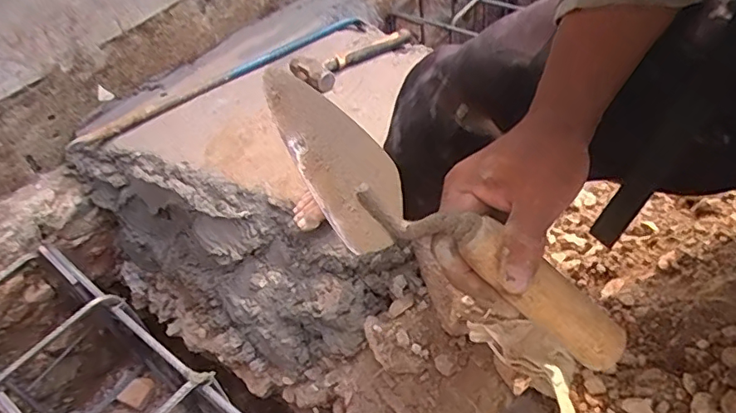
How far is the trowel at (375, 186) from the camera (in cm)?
32.6
